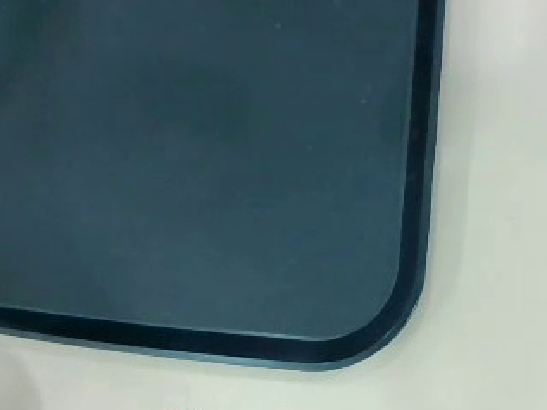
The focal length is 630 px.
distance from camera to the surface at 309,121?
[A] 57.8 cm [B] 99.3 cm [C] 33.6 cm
C
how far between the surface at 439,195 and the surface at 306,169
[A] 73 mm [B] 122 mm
A
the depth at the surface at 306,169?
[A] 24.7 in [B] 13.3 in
B
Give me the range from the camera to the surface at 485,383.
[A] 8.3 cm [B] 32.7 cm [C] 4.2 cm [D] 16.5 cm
B
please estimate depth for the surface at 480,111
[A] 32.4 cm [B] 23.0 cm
A
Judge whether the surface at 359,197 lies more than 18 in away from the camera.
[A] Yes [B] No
B
